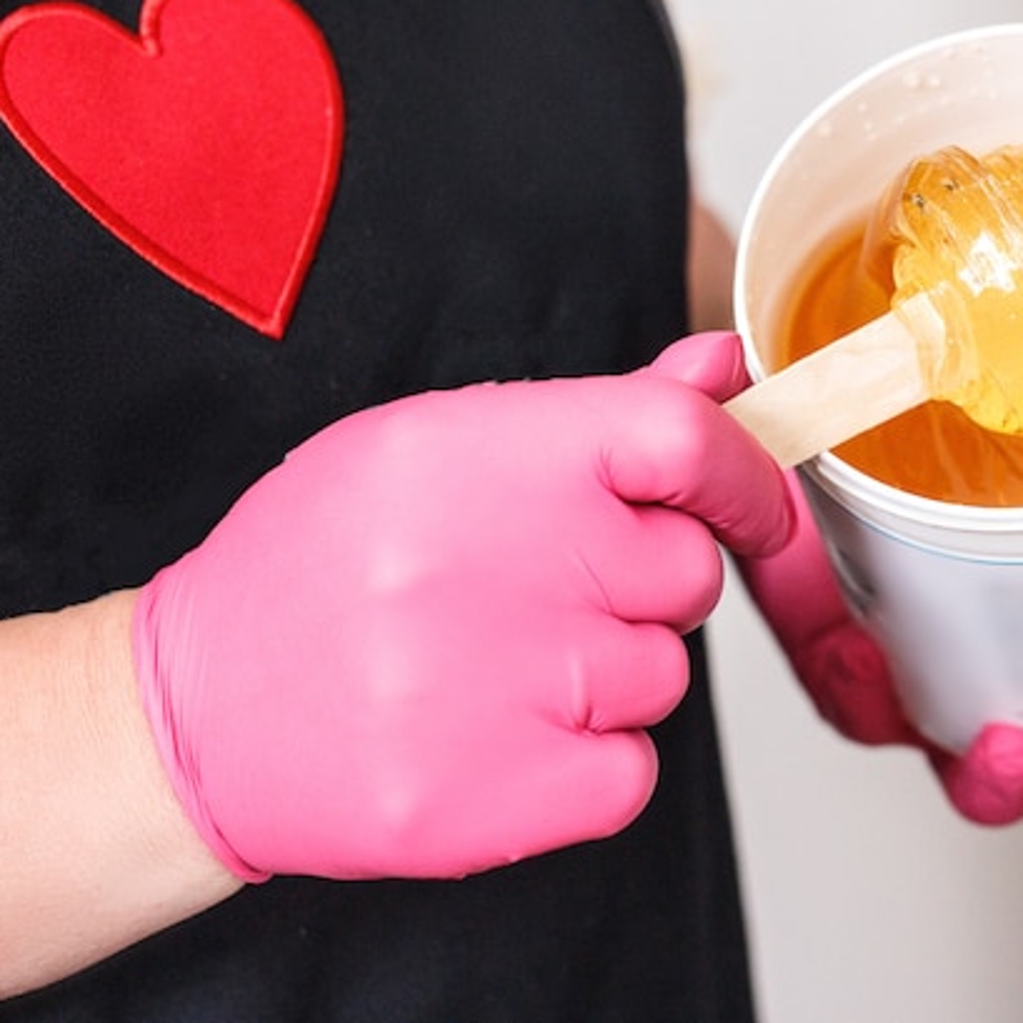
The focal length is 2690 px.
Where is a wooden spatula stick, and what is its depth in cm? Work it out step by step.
Location: (836, 391)
Edge pixels: (751, 431), (919, 351)
Apparent size = √((919 - 751)² + (431 - 351)²) = 186 px
Physical size ≈ 3.2 cm
Distance = focal length · physical size / apparent size = 2690 · 3.2 / 186 = 46.3 cm
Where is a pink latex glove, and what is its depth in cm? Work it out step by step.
Location: (448, 626)
Edge pixels: (178, 786), (754, 441)
Apparent size = √((754 - 178)² + (786 - 441)²) = 671 px
Physical size ≈ 12.0 cm
Distance = focal length · physical size / apparent size = 2690 · 12.0 / 671 = 48.1 cm
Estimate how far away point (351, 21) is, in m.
0.534
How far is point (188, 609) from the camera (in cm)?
48.6
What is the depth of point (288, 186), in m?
0.528
